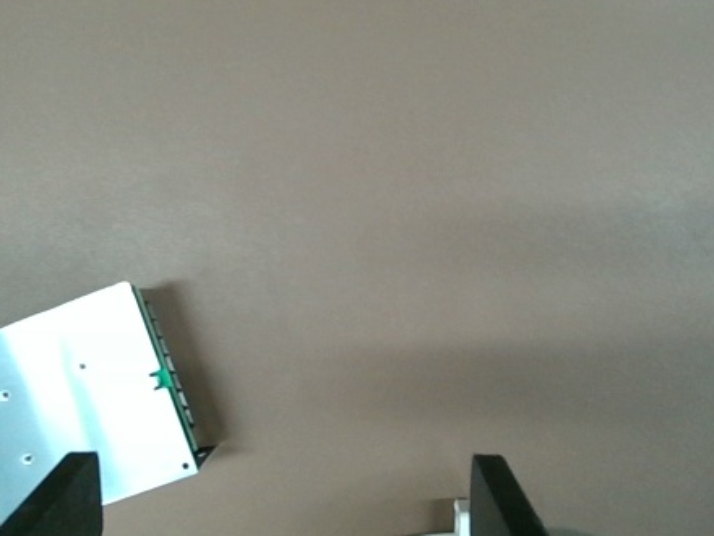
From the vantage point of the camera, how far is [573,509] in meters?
0.334

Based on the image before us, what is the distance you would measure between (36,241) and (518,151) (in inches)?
10.31

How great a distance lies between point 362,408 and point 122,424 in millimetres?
121

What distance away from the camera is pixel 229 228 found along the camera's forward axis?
0.331 meters

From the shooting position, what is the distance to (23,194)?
33.2 centimetres

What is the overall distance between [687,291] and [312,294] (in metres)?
0.192

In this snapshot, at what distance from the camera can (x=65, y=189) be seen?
1.089 feet

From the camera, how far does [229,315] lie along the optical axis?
0.333 m

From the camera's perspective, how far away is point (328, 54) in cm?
32.6

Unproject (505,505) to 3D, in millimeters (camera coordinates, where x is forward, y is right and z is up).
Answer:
(127, 29, -47)

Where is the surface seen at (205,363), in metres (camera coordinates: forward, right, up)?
(0.335, -0.081, -0.051)

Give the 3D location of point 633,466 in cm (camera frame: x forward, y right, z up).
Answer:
(33.3, 14.2, -10.2)

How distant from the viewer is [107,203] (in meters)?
0.332

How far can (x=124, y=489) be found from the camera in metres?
0.299

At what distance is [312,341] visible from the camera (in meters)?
0.333

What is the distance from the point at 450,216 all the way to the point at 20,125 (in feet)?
0.779

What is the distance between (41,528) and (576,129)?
29.6cm

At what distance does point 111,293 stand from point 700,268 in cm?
29.4
